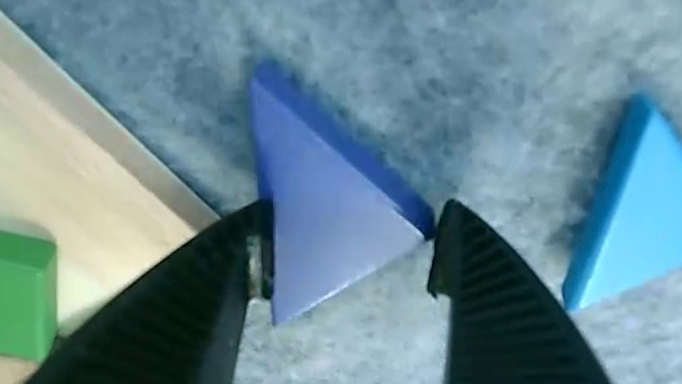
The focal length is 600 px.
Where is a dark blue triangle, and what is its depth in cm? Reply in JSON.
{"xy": [346, 213], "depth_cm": 11.7}
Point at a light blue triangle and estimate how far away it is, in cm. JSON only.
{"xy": [657, 220], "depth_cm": 11.2}
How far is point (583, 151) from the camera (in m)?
0.115
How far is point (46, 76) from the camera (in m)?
0.112
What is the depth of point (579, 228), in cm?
12.6
